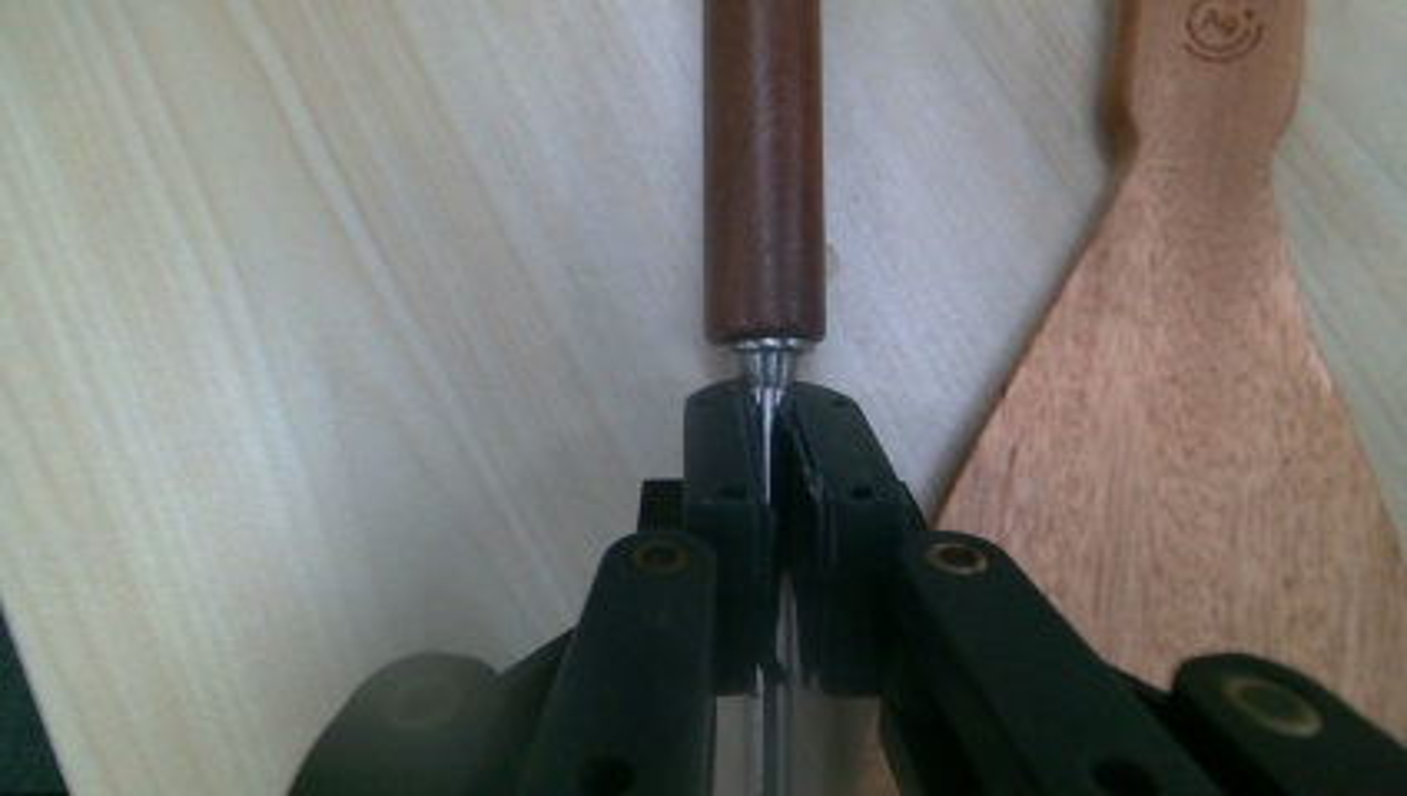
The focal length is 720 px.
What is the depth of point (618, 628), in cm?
6.1
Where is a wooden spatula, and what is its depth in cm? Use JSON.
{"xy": [1166, 479], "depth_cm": 10.6}
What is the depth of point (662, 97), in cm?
11.9
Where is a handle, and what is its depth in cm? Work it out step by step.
Pixel: (764, 200)
Opposite edges: (703, 172), (819, 170)
Span in pixels = sqrt((819 - 703)^2 + (172 - 170)^2) = 116 px
True span: about 1.5 cm
Depth = focal length * true span / span in pixels = 720 * 1.5 / 116 = 9.3 cm
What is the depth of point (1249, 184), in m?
0.101
